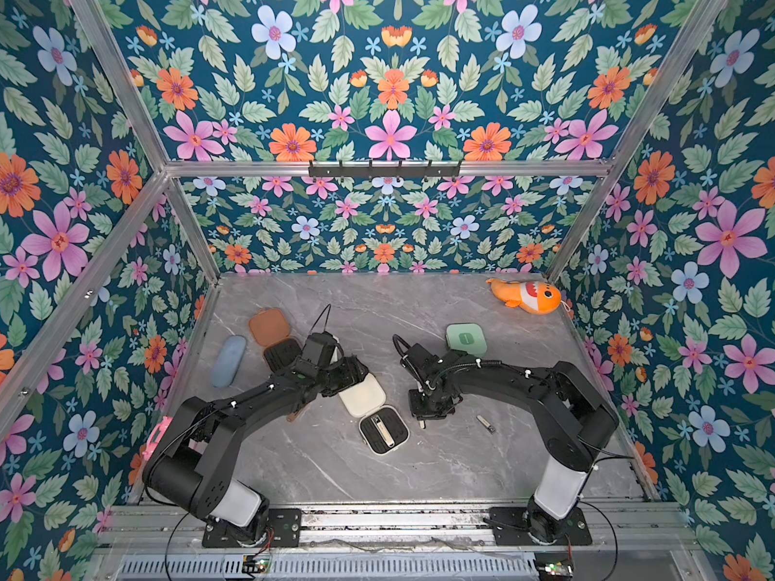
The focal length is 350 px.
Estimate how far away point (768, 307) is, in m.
0.605
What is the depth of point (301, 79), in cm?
79.3
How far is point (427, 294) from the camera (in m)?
1.183
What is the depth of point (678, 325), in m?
0.782
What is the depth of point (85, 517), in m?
0.715
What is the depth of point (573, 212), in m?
1.079
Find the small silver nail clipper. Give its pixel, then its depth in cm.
(488, 426), 88.7 cm
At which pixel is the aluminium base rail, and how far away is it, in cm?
(449, 530), 76.1 cm
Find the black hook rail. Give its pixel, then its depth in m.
(429, 171), 0.936 m
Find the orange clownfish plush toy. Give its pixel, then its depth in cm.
(534, 296), 106.0 cm
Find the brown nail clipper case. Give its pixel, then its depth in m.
(270, 326), 1.071 m
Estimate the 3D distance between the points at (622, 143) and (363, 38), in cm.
69.1
